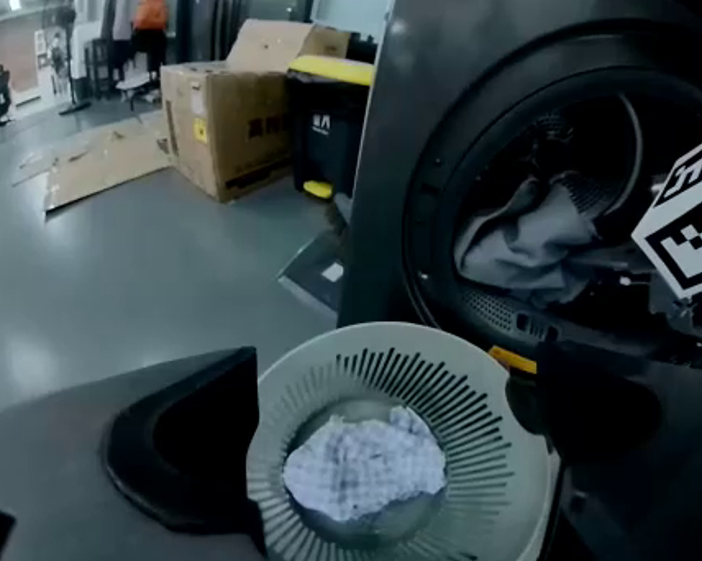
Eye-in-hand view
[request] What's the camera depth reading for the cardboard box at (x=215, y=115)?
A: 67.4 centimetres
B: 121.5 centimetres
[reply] A
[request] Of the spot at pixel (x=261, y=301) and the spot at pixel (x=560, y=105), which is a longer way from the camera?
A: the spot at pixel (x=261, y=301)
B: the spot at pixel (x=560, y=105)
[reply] A
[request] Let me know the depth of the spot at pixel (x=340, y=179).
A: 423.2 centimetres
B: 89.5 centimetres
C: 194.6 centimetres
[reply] B
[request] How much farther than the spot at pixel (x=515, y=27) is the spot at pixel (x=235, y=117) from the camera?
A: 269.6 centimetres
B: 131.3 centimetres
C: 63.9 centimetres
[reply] C
